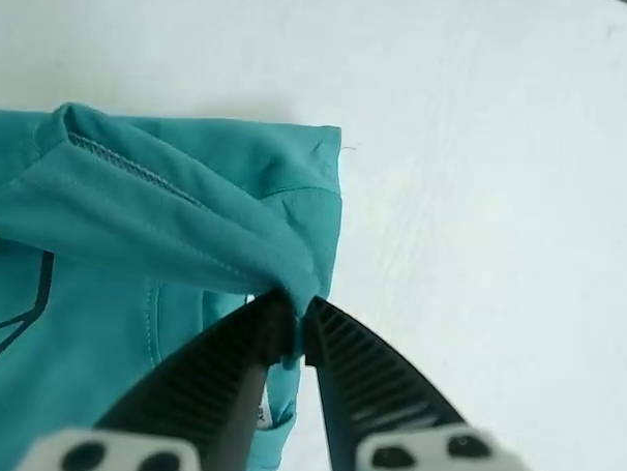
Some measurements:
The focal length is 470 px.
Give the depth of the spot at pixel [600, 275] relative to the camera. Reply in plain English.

The range from the camera to the spot at pixel [600, 275] is 9.7 inches.

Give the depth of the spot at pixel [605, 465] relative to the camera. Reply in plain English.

The range from the camera to the spot at pixel [605, 465] is 9.6 inches.

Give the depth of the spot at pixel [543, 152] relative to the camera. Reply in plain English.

The range from the camera to the spot at pixel [543, 152] is 9.6 inches.

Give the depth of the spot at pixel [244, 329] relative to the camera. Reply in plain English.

The range from the camera to the spot at pixel [244, 329] is 4.6 inches.

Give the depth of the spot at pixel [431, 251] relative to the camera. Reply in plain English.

The range from the camera to the spot at pixel [431, 251] is 9.1 inches.

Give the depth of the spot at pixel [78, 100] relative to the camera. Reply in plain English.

The range from the camera to the spot at pixel [78, 100] is 8.0 inches.

